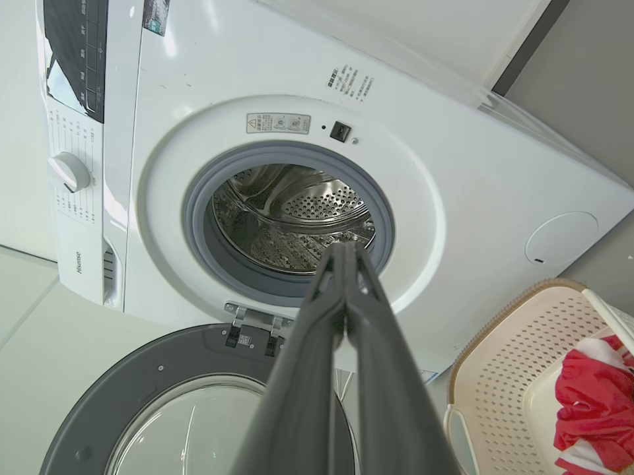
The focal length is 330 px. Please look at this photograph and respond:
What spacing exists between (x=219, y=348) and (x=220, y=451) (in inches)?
6.40

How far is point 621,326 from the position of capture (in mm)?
306

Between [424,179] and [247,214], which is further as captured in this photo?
[247,214]

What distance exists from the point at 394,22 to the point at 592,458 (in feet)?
3.16

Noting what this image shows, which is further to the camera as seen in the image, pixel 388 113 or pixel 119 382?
pixel 119 382

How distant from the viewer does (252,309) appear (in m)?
0.67

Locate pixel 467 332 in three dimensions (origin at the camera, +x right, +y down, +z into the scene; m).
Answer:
(0.311, 0.199, 0.656)

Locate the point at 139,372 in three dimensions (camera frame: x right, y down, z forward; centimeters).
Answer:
(-29.1, 22.2, 54.9)

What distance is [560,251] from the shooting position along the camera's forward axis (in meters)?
0.51

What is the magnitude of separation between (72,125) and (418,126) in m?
0.46

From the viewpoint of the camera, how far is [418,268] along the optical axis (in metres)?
0.57

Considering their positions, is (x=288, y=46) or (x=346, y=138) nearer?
(x=288, y=46)

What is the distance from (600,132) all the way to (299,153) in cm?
59.0

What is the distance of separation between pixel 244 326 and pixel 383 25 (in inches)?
32.28

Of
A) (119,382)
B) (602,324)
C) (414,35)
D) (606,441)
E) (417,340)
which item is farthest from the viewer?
(414,35)

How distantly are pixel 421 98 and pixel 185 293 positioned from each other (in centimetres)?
52.8

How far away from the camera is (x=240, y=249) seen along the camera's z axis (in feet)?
2.22

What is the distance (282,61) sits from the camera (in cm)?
35.9

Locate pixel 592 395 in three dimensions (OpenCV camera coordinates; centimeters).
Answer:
(34.2, 19.7, 37.0)

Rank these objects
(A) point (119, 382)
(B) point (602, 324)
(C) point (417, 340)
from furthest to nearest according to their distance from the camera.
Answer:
1. (C) point (417, 340)
2. (A) point (119, 382)
3. (B) point (602, 324)

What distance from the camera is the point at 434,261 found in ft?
1.78

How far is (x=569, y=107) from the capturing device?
26.13 inches

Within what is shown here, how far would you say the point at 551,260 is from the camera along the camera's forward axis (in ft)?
1.71
